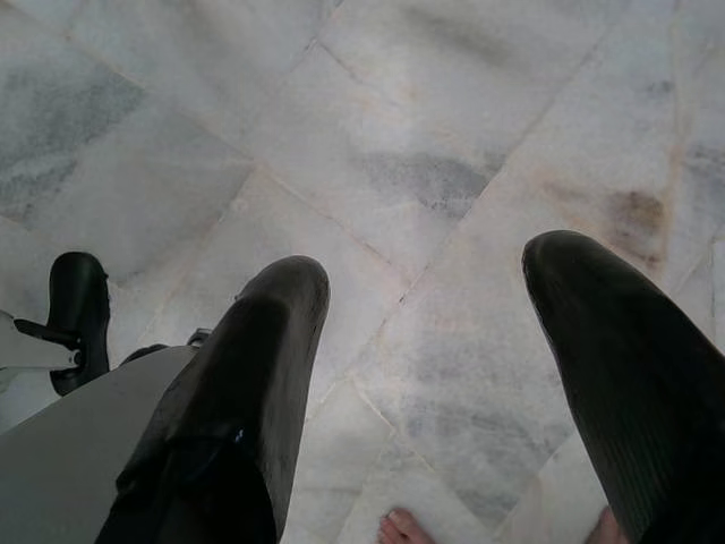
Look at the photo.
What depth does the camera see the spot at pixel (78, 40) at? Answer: Around 61.0 centimetres
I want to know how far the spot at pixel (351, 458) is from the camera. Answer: Around 65.0 centimetres
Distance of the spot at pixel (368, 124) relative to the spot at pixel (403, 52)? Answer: Around 11.4 centimetres
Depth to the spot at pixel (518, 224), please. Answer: Around 66.6 centimetres
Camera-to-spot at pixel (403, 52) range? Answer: Around 64.4 centimetres
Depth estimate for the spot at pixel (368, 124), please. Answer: Around 64.4 centimetres
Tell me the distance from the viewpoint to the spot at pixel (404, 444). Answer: Around 65.5 centimetres
